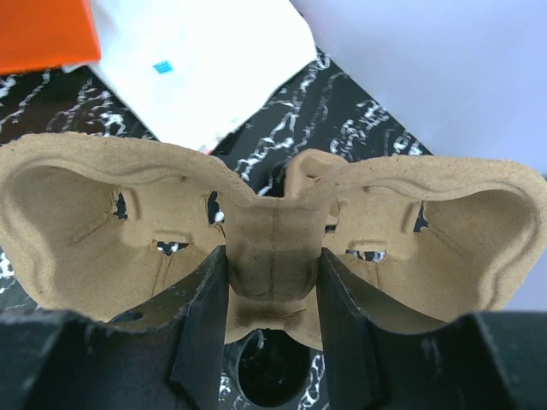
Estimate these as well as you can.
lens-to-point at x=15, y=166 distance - 4.3 inches
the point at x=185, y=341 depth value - 2.6 inches
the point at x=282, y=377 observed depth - 15.2 inches
